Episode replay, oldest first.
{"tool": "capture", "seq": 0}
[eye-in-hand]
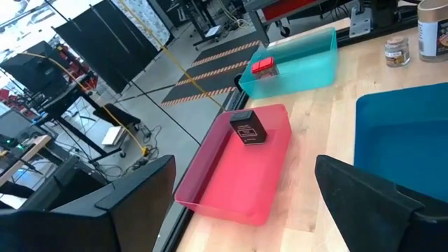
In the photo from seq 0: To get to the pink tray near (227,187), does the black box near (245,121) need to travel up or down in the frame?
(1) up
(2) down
2
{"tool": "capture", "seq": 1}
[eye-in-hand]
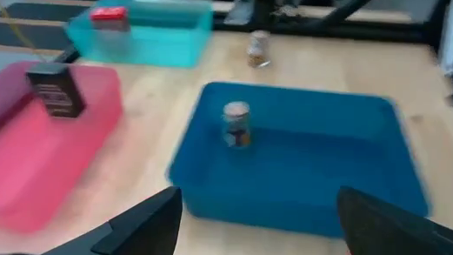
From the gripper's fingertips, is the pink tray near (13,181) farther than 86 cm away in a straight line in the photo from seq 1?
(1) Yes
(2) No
2
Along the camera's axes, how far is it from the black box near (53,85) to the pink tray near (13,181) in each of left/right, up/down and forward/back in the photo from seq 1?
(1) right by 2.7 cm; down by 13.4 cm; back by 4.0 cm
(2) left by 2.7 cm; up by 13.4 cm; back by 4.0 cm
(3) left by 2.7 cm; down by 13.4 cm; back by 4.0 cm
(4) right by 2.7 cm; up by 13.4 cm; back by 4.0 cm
3
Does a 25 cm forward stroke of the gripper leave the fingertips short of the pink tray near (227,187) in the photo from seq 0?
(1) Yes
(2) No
1
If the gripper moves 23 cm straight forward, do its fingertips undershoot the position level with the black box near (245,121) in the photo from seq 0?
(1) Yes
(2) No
1
